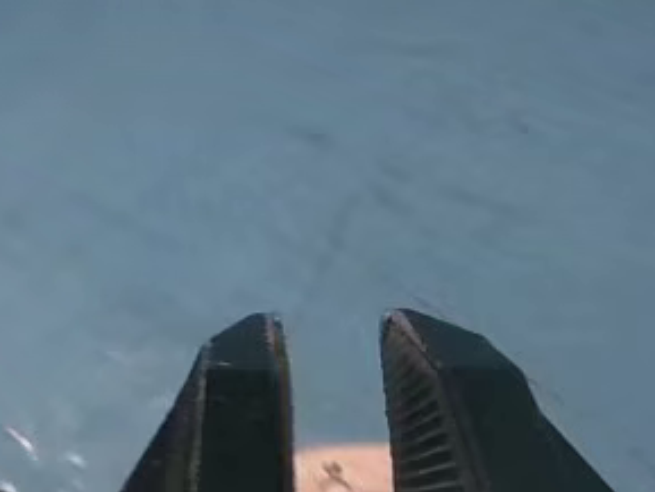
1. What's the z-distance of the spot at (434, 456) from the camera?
79 millimetres
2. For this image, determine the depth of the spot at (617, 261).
260 millimetres
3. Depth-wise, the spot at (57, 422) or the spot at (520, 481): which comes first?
the spot at (520, 481)
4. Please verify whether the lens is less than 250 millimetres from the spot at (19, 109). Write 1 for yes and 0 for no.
0
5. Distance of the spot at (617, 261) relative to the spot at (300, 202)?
98 millimetres
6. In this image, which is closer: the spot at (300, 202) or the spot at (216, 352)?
the spot at (216, 352)
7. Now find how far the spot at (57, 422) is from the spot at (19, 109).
172 millimetres
